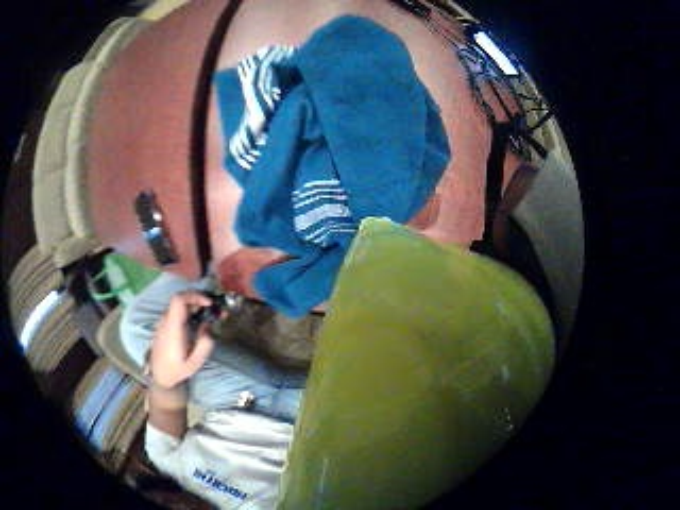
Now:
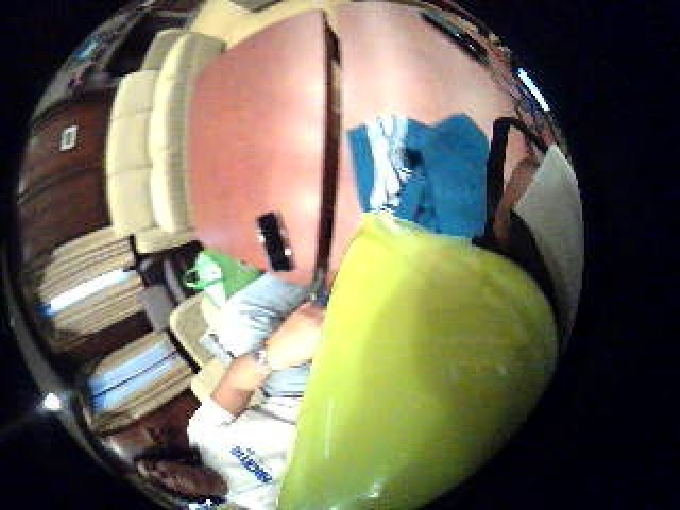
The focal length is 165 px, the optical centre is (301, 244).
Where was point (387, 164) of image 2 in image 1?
[252, 94]
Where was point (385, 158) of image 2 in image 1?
[251, 87]
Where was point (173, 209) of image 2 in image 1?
[82, 210]
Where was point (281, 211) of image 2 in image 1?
[156, 190]
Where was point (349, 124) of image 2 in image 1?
[222, 67]
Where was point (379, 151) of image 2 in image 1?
[243, 82]
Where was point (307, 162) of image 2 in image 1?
[176, 122]
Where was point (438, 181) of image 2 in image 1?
[323, 99]
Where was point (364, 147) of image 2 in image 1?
[230, 85]
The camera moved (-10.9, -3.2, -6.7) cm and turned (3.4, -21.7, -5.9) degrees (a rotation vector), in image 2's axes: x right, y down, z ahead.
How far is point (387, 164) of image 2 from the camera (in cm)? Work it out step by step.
Match in image 1: (252, 94)
Lens distortion: too large to triangulate
Depth: about 20.5 cm
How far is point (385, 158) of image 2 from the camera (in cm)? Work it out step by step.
Match in image 1: (251, 87)
Lens distortion: too large to triangulate
Depth: about 20.5 cm
